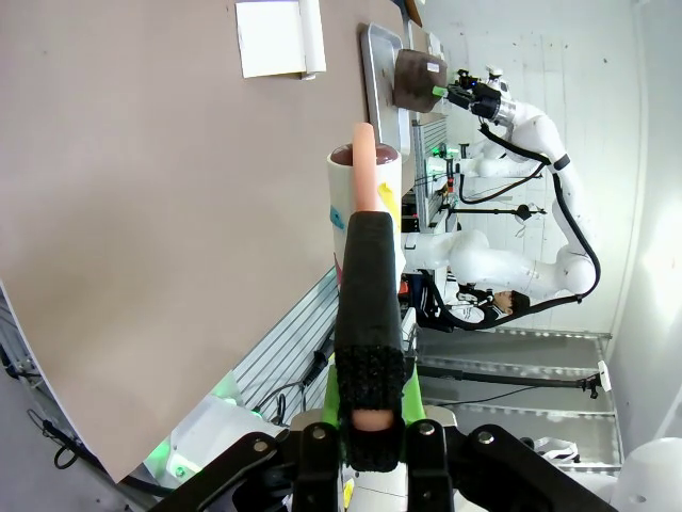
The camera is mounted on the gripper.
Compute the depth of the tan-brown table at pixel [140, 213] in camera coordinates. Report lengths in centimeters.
32.0 centimeters
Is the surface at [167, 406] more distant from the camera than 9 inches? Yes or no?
Yes
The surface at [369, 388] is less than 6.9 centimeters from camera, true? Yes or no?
No
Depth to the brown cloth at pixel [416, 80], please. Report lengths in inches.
37.1 inches
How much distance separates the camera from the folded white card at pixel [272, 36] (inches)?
16.8 inches
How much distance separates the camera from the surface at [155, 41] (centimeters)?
30.0 centimeters
